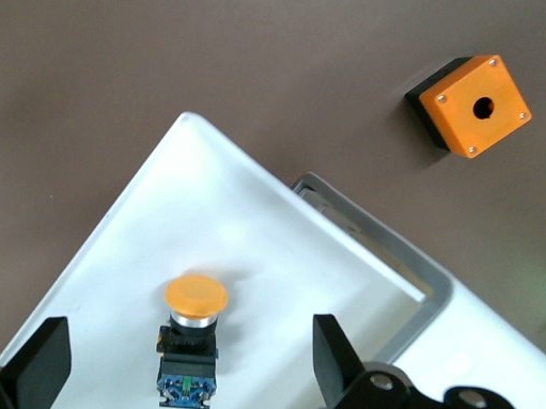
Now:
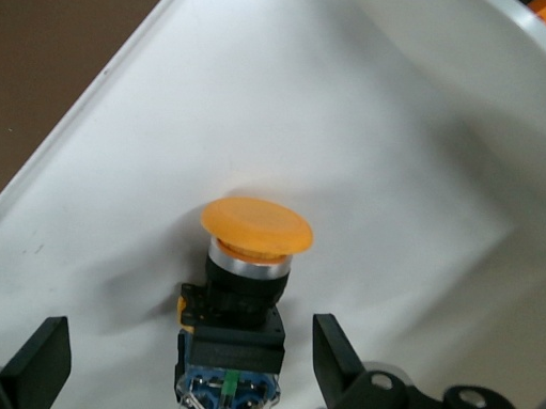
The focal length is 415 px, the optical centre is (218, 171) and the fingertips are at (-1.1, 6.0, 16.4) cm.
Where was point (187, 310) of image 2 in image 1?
[160, 343]
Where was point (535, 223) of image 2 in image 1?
[378, 280]
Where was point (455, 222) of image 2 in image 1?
[329, 282]
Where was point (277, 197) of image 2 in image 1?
[212, 273]
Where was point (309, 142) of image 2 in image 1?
[230, 241]
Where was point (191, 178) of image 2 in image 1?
[162, 265]
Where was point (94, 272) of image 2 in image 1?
[108, 321]
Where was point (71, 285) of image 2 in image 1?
[96, 328]
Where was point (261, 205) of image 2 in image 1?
[202, 280]
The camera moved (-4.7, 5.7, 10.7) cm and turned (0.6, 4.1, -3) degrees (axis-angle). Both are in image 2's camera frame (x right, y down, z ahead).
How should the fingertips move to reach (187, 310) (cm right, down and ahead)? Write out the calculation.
Same point in image 1: (160, 343)
Lens distortion: small
Corrected for the turn = (160, 343) rotated by (-0.6, -4.1, 3) degrees = (120, 346)
Shift in x = 120 - 187 = -67 px
Pixels from centre = 120 - 218 = -98 px
Depth = (focal length * move right - pixels from centre * move ahead) / shift = (415 * (-4.7) - (-98) * 10.7) / (-67) = (-1950.5 - (-1048.6)) / (-67) = -901.9 / (-67) = 13.5 cm
Right of the camera = (x - centre x) * depth / focal length = (187 - 218) * 13.5 / 415 = -1.0 cm
Down from the camera = (y - centre y) * depth / focal length = (310 - 171) * 13.5 / 415 = 4.5 cm
Offset = (right, down, depth) - fingertips = (-1.0, 4.5, 13.5) - (-1.1, 6.0, 16.4) = (0.1, -1.5, -2.9) cm
If I closed now, would that point be between the fingertips? maybe
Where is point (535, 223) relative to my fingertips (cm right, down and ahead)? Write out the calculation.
Same point in image 1: (378, 280)
Lens distortion: small
Corrected for the turn = (378, 280) rotated by (-0.6, -4.1, 3) degrees = (339, 289)
Shift in x = 339 - 535 = -196 px
Pixels from centre = 339 - 218 = 121 px
Depth = (focal length * move right - pixels from centre * move ahead) / shift = (415 * (-4.7) - 121 * 10.7) / (-196) = (-1950.5 - 1294.7) / (-196) = -3245.2 / (-196) = 16.6 cm
Right of the camera ~ 12.9 cm
Down from the camera ~ 2.1 cm
Offset = (right, down, depth) - fingertips = (12.9, 2.1, 16.6) - (-1.1, 6.0, 16.4) = (14.0, -3.9, 0.2) cm
If I closed now, would that point be between the fingertips? no
